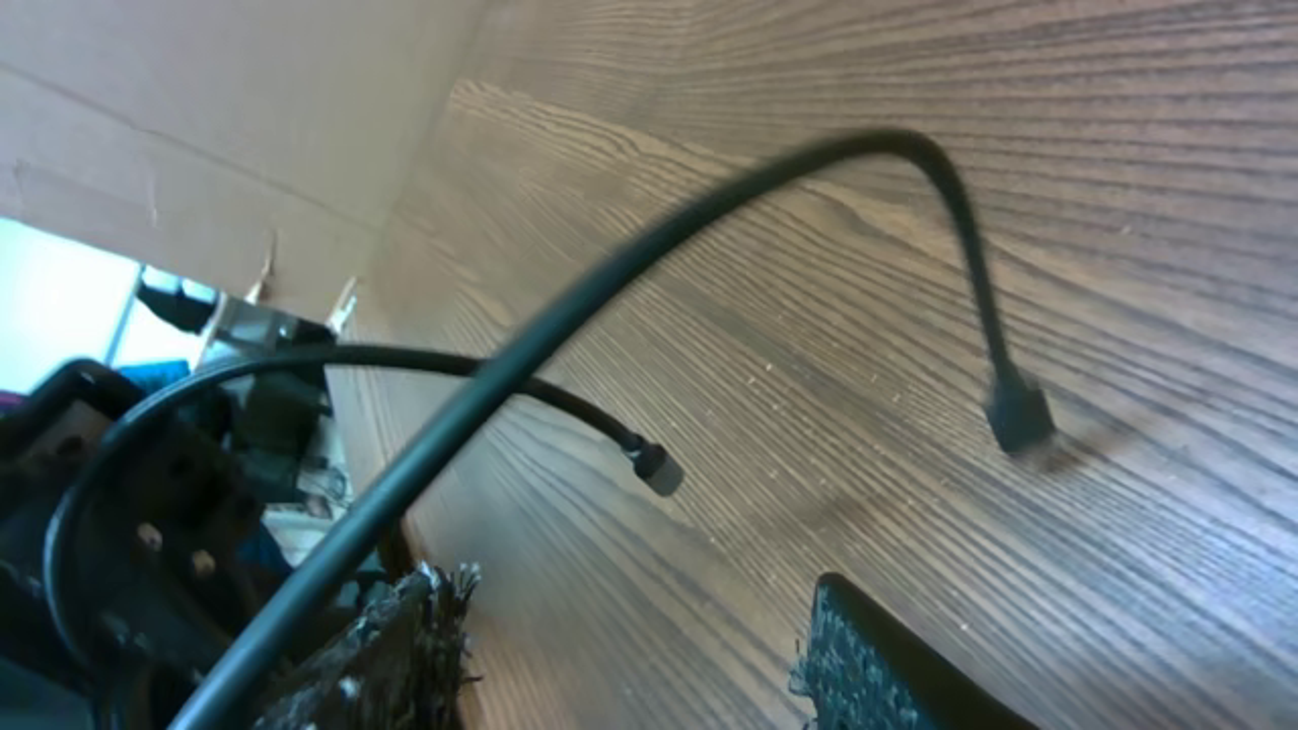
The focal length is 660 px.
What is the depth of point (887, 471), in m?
0.238
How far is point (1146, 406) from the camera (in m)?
0.184
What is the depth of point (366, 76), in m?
0.790
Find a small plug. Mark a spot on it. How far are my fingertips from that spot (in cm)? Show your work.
Where the fingertips would meet: pixel (642, 603), depth ≈ 9.5 cm
Small plug: pixel (1021, 418), depth ≈ 20.7 cm
Ahead = object depth - fingertip depth = 20.7 - 9.5 = 11.2 cm
Right of the fingertips ≈ 11.9 cm
Down from the fingertips ≈ -1.7 cm
Straight-line distance = √(ahead² + right² + down²) = √(11.2² + 11.9² + (-1.7)²) = 16.4 cm
